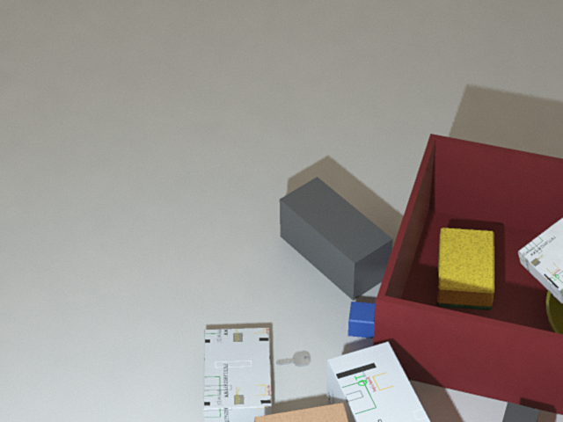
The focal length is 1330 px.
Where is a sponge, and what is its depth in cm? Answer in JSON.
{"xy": [465, 269], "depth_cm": 149.9}
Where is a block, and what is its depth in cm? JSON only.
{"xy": [361, 320], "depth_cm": 145.9}
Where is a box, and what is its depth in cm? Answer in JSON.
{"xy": [237, 374], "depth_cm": 141.2}
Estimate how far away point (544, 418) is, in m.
1.400
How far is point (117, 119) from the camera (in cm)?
173.6
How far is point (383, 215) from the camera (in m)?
1.608
